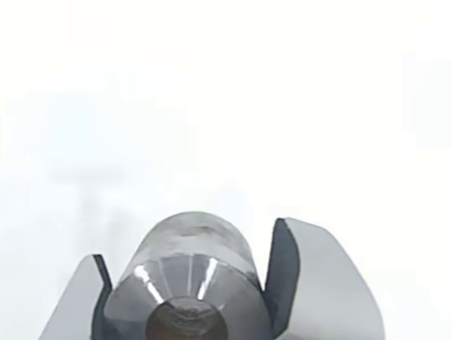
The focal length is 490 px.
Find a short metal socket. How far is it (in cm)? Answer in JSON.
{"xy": [186, 325], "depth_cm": 10.7}
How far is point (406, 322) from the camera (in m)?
0.216
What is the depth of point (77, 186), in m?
0.215
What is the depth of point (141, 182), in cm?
21.4
